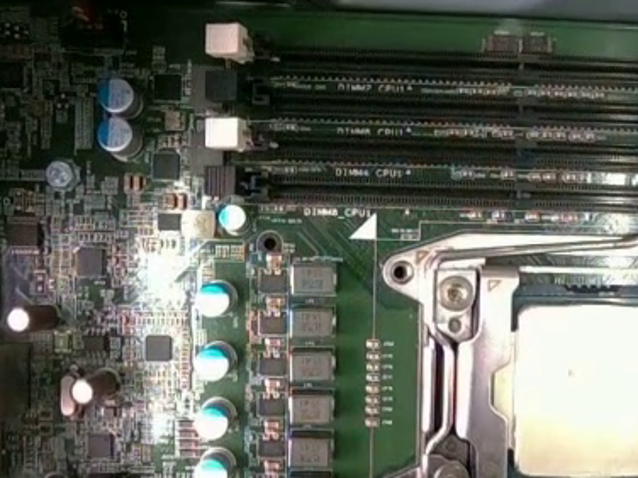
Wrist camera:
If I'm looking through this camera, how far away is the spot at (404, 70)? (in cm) 16.7 centimetres
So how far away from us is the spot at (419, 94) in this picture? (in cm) 16.7 centimetres
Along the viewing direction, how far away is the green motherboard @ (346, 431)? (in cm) 16.6 centimetres
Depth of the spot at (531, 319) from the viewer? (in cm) 15.8 centimetres
